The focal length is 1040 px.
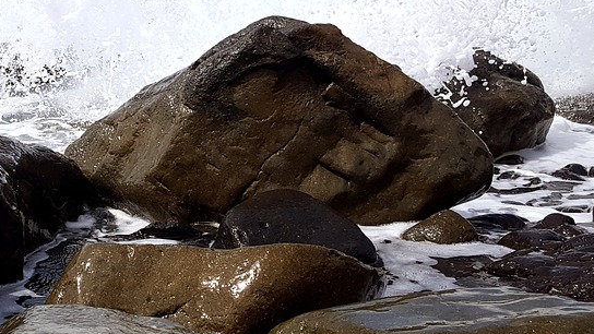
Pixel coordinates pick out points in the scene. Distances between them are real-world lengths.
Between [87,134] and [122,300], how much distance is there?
2739 millimetres

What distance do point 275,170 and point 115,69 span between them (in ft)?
14.5

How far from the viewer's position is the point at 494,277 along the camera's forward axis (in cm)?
487

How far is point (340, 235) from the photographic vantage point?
16.3ft

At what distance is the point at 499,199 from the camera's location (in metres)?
6.67

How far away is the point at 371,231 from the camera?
5.70m

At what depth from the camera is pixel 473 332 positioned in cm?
305

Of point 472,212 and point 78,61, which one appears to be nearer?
point 472,212

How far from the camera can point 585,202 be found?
6542 millimetres

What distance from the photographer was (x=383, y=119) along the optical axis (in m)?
5.87

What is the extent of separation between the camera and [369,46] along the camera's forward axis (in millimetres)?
9028

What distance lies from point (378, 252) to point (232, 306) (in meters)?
1.80

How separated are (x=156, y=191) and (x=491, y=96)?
3010 millimetres

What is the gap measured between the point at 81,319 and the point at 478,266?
103 inches

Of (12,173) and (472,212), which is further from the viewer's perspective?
(472,212)

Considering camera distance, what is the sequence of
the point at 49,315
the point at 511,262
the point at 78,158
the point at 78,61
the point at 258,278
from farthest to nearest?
the point at 78,61 > the point at 78,158 > the point at 511,262 > the point at 258,278 > the point at 49,315

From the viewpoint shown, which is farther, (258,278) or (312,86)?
(312,86)

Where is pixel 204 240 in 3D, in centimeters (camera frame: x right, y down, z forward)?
(-48, 39, 543)

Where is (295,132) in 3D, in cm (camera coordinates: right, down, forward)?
(-1, -19, 577)

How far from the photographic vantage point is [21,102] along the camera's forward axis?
367 inches

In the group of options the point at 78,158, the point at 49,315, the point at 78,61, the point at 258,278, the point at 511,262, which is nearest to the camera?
the point at 49,315

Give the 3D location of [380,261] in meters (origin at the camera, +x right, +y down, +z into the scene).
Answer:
(0.39, 0.45, 5.06)

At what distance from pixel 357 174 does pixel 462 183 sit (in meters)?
0.60
